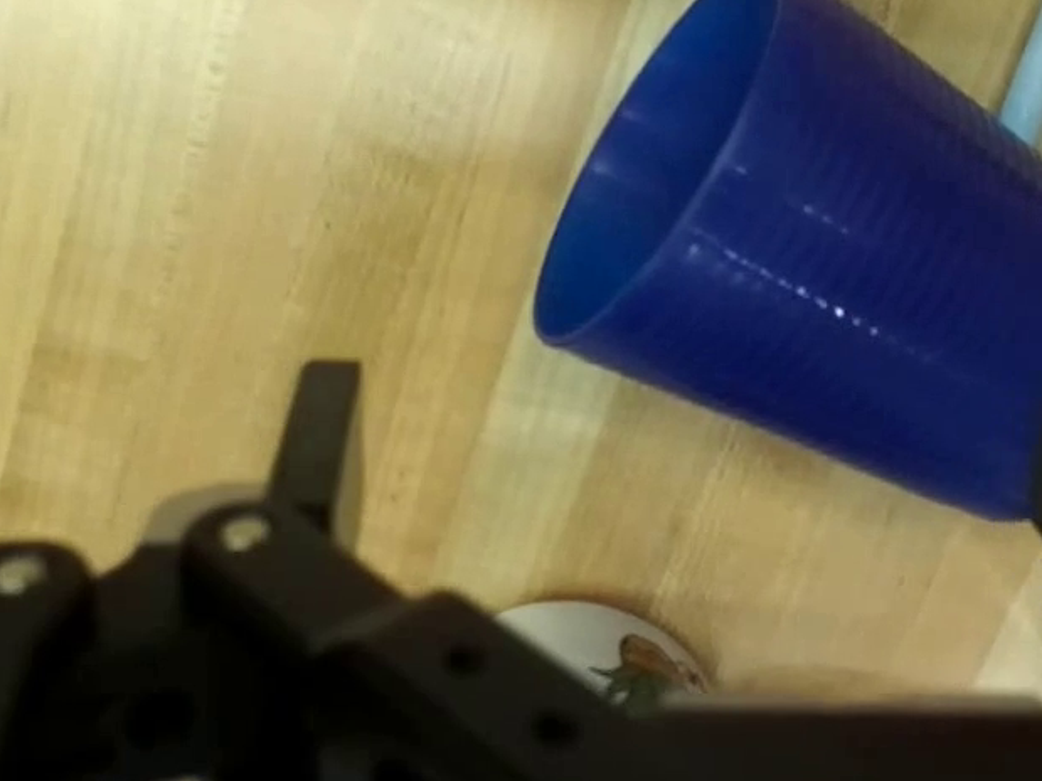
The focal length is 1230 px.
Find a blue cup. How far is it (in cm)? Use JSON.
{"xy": [832, 261], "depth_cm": 18.9}
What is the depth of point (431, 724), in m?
0.084
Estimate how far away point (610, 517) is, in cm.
29.4
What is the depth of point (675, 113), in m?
0.242
